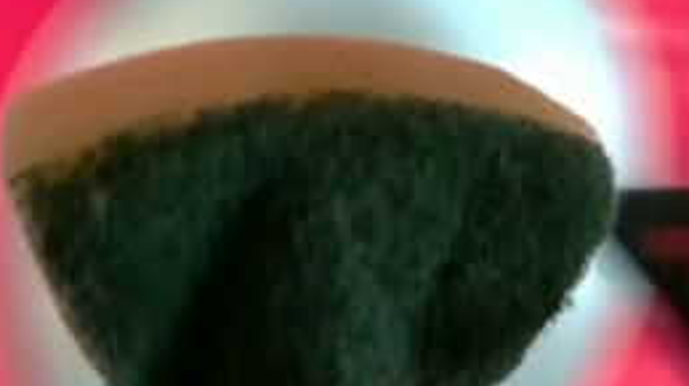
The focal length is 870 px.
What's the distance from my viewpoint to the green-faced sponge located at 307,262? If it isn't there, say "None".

7.6 centimetres

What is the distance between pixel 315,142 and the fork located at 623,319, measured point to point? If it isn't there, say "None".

None

